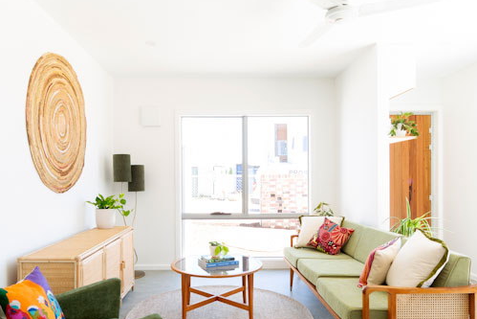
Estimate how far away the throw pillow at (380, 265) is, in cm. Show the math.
Endpoints: (398, 236), (375, 285)
Actual size ~ 37.4 cm
Apparent size = sqrt((398 - 375)**2 + (285 - 236)**2) = 54 px
Focal length ~ 370 px
Distance = focal length * actual size / apparent size = 370 * 37.4 / 54 = 256.3 cm
